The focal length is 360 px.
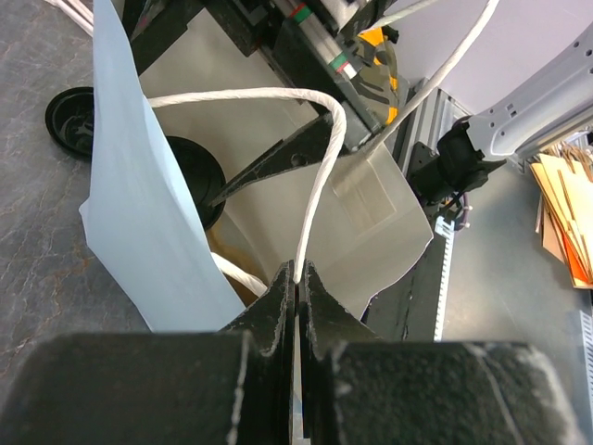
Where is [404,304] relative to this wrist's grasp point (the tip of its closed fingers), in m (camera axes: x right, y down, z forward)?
(0.148, 0.096, 0.367)

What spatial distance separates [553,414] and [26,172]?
454 mm

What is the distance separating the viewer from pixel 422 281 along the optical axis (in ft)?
1.799

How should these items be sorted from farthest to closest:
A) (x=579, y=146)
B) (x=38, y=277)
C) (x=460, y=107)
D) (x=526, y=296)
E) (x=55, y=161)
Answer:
(x=579, y=146) > (x=460, y=107) > (x=526, y=296) > (x=55, y=161) > (x=38, y=277)

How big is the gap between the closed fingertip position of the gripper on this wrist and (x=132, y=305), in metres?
0.275

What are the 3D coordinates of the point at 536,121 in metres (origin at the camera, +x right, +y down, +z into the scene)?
(0.284, -0.124, 0.436)

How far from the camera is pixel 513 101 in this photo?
44.9 cm

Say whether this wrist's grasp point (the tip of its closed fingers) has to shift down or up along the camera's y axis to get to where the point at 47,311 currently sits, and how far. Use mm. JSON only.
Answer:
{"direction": "down", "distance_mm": 62}

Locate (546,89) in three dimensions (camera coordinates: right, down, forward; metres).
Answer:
(0.280, -0.154, 0.412)

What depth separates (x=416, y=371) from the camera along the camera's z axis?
3.2cm

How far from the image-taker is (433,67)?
77.7 centimetres

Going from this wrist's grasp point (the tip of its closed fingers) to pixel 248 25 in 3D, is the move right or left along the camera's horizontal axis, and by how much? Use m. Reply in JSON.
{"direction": "left", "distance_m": 0.026}

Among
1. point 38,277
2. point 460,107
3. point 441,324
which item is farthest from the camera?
point 460,107

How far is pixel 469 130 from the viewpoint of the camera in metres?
0.506

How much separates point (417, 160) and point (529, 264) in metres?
0.307

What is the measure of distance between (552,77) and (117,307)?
1.729 feet

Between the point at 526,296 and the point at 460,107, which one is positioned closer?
the point at 526,296

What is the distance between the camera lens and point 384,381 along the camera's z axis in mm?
31

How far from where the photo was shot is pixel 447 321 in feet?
1.783

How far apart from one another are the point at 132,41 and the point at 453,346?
0.696ft

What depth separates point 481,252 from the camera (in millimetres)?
643

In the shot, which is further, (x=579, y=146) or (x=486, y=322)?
(x=579, y=146)

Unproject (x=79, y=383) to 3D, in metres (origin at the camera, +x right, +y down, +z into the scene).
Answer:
(-0.019, 0.014, 0.031)

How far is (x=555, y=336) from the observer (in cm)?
64.7

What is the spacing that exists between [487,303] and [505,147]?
0.876ft

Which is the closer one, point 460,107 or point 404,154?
point 404,154

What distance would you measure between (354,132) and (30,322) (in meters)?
0.335
